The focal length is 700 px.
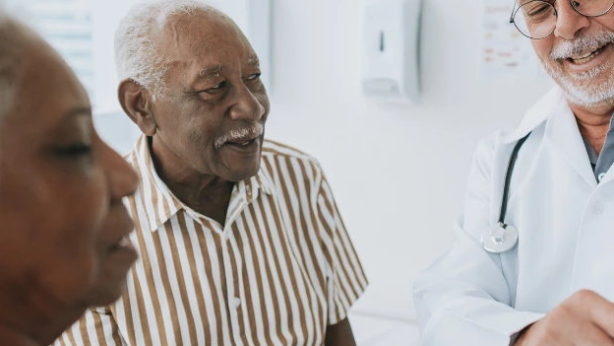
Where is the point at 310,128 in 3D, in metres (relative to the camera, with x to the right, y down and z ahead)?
(0.01, -0.15, 2.36)

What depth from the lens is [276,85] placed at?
2.39m

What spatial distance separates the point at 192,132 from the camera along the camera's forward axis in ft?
4.14

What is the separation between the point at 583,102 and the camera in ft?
4.16

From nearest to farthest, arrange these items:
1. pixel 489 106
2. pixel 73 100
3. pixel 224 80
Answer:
1. pixel 73 100
2. pixel 224 80
3. pixel 489 106

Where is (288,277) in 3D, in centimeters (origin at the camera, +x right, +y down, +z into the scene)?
(-3, 21, 140)

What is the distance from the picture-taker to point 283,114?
2.40m

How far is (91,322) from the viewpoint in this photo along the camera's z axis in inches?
48.4

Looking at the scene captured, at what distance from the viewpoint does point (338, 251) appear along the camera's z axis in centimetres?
150

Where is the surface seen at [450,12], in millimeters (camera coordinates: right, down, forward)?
(433, -482, 2085)

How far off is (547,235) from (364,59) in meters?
1.02

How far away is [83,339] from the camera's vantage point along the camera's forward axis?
123 centimetres

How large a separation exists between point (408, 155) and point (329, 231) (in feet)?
2.59

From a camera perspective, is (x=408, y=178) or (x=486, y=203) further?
(x=408, y=178)

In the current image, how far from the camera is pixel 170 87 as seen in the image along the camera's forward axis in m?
1.25

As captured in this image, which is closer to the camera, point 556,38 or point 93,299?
point 93,299

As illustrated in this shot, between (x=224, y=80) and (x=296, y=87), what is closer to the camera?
(x=224, y=80)

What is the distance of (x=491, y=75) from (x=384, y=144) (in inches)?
16.1

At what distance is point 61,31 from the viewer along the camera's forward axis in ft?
8.29

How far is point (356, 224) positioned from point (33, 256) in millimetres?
1789

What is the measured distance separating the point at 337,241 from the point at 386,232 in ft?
2.70

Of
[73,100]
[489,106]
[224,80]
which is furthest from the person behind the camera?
[489,106]

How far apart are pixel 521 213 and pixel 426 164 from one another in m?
0.89
